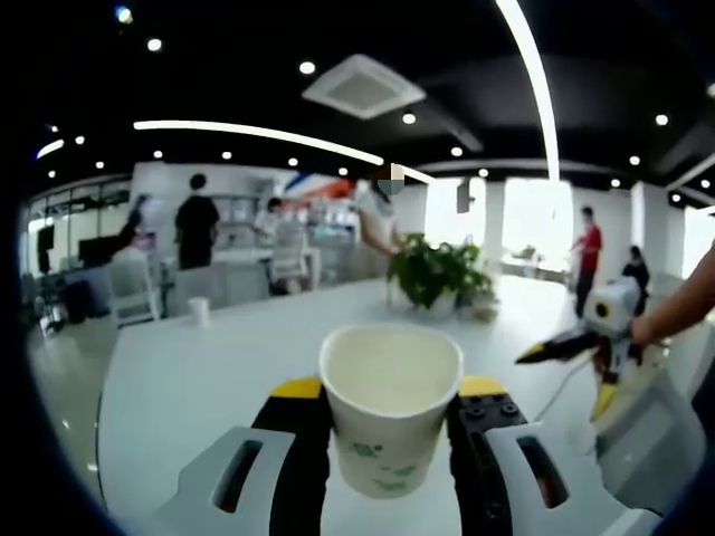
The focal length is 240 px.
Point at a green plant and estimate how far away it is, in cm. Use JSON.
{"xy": [428, 273], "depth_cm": 76.5}
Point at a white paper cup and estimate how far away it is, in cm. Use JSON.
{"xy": [391, 376], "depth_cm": 12.4}
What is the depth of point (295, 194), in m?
5.036
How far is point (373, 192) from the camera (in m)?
1.570
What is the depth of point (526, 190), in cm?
423.9
